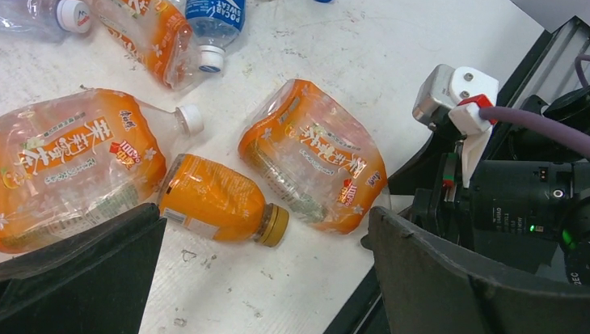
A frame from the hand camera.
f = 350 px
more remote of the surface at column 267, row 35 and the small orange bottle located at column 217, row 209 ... surface at column 267, row 35
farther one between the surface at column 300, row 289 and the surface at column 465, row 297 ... surface at column 300, row 289
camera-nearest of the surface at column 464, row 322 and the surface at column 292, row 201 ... surface at column 464, row 322
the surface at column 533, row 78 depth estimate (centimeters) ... 53.6
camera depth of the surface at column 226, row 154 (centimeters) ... 37.4
